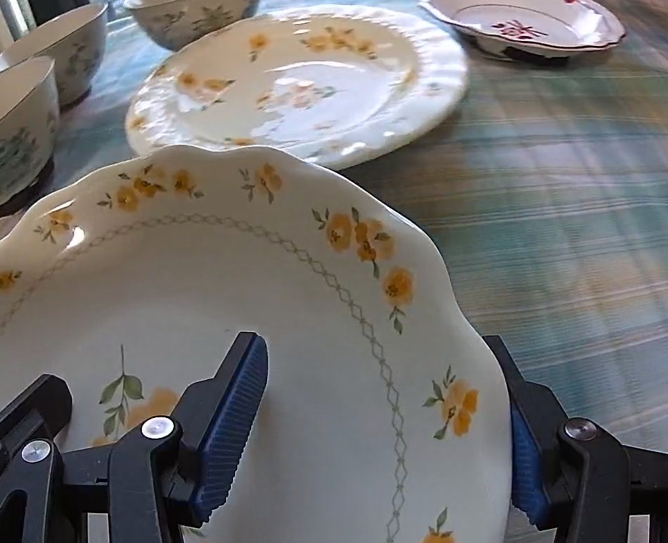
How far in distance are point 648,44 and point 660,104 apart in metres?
0.12

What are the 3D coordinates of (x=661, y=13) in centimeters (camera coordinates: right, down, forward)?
(39.0, -30.2, 34.0)

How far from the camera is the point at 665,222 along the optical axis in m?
0.17

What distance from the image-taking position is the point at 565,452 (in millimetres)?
70

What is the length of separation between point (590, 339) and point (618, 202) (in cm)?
8.5

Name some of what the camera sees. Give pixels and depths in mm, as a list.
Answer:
- small red-flowered dish [520, 14]: 316 mm

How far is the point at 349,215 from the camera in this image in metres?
0.13

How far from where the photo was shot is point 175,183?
0.15 m

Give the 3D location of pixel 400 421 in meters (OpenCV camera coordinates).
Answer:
(0.016, 0.037, 0.103)

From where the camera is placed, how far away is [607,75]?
255 millimetres

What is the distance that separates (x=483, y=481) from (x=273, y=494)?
2.35 inches

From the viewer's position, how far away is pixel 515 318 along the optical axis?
0.16 m

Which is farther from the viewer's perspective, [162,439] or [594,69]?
[594,69]

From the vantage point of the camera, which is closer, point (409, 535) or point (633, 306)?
point (409, 535)

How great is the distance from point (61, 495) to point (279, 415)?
6.8 centimetres

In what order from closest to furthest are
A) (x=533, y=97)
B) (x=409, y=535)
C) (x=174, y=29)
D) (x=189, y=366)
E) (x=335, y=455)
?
(x=409, y=535) < (x=335, y=455) < (x=189, y=366) < (x=533, y=97) < (x=174, y=29)

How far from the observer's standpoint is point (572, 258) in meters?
0.17

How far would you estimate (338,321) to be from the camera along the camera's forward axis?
125 mm
